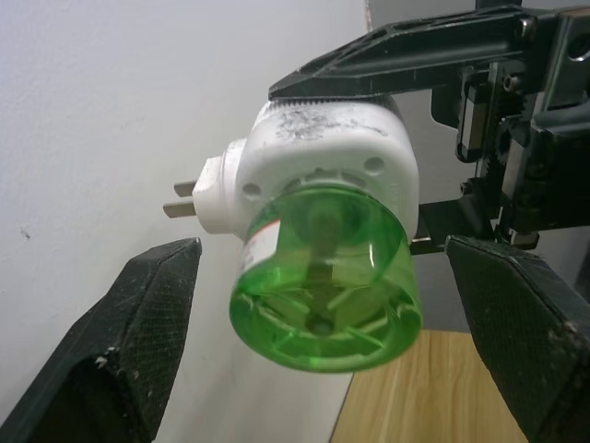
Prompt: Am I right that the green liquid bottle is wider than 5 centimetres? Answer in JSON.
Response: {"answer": false}

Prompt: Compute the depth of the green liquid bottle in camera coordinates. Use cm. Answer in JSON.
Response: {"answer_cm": 7.7}

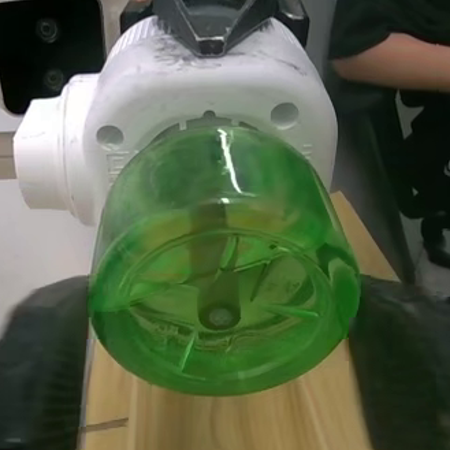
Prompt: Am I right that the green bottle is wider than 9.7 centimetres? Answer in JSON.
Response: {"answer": false}

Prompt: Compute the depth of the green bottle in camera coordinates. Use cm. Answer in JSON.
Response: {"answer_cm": 9.0}

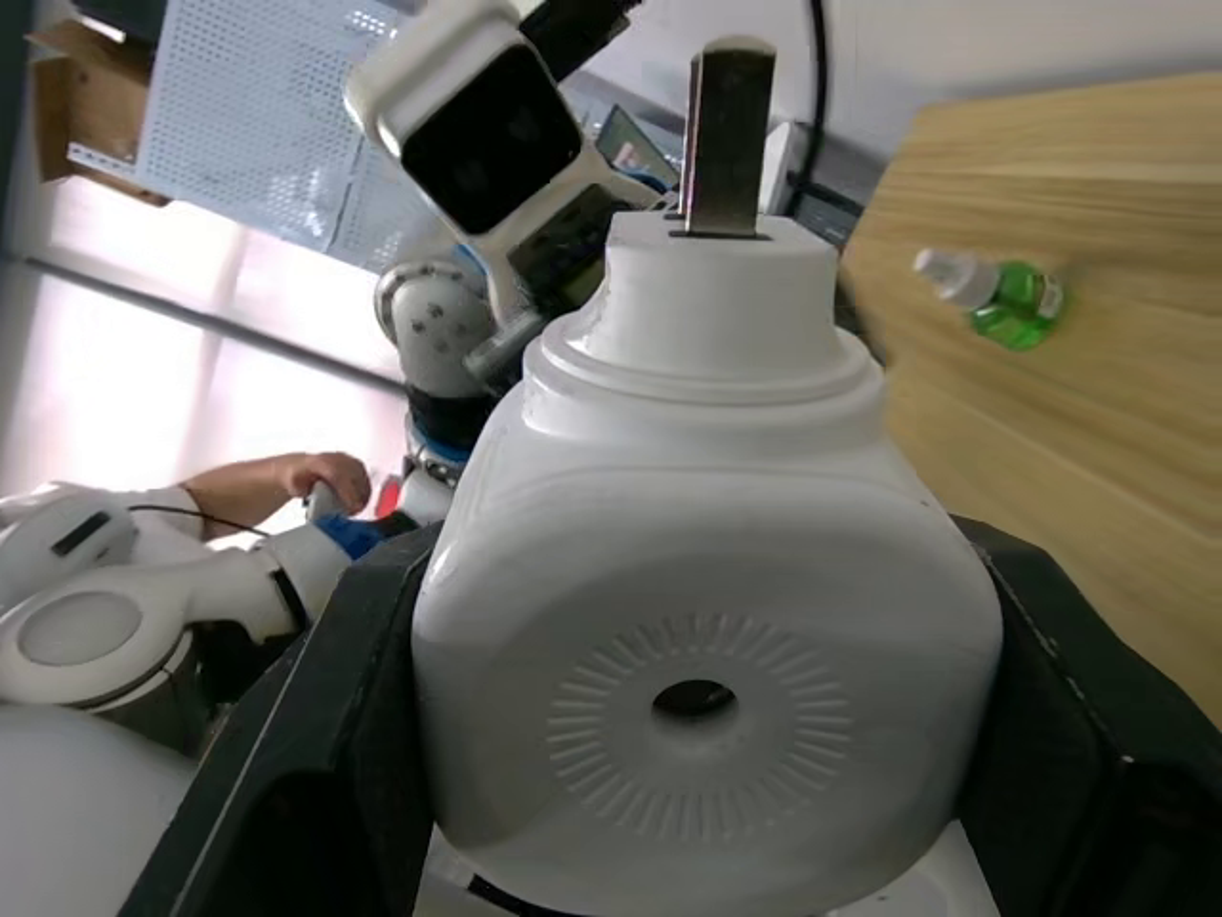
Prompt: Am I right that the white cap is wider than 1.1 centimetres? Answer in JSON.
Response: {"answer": true}

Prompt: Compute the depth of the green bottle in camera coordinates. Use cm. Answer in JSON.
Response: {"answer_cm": 40.8}

